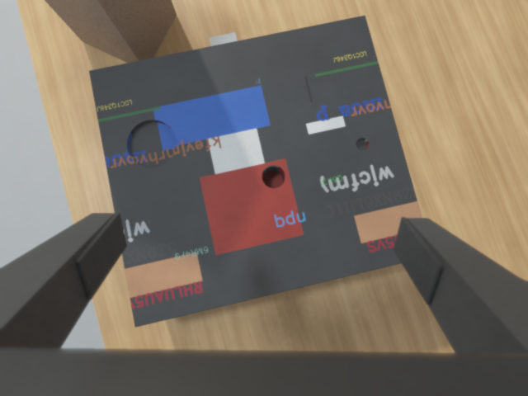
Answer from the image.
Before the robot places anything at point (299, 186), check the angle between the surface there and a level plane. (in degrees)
About 0 degrees.
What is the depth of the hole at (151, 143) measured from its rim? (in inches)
About 0.2 inches.
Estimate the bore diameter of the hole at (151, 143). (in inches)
About 1.4 inches.
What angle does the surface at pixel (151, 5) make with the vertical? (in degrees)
About 0 degrees.
